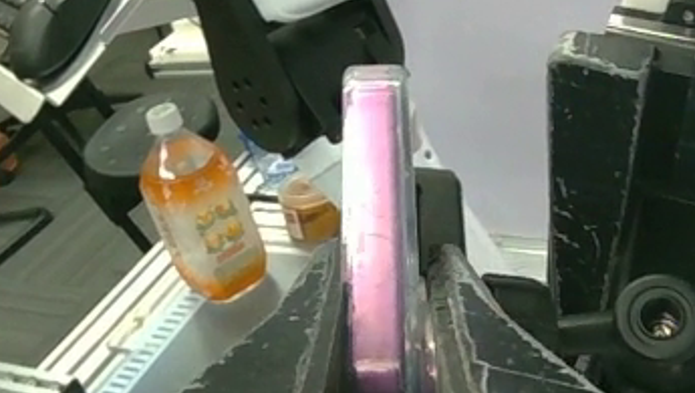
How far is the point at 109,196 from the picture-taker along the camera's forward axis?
1.73 m

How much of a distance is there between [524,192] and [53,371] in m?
0.47

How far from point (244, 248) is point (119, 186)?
85.2cm

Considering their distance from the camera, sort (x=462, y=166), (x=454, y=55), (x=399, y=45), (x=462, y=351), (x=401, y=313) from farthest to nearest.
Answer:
(x=462, y=166)
(x=454, y=55)
(x=399, y=45)
(x=401, y=313)
(x=462, y=351)

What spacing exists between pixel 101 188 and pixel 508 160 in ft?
3.56

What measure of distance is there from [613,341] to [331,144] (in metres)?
0.28

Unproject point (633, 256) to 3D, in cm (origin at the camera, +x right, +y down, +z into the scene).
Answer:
(7.6, 1.6, 22.6)

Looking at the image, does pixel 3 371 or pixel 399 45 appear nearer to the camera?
pixel 399 45

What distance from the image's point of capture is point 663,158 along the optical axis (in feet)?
0.68

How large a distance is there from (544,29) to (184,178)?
352mm

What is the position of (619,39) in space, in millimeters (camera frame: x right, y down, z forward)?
(60, -34, 185)

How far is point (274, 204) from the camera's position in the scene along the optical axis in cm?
101.8

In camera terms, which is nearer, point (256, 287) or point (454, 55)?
point (454, 55)

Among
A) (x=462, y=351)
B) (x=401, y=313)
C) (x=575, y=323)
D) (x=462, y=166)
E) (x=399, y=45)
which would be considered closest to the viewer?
(x=462, y=351)

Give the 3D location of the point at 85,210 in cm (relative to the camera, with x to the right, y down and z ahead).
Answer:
(-82.0, 4.1, 280.6)

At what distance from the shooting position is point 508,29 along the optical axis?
0.72 m

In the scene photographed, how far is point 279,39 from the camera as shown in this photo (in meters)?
0.44

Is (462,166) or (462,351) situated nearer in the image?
(462,351)

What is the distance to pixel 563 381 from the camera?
0.285ft

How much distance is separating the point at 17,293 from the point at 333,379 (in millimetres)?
2583

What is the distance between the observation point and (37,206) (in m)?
2.91

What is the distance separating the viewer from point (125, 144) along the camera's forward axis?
5.456ft

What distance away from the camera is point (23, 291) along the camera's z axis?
8.216ft
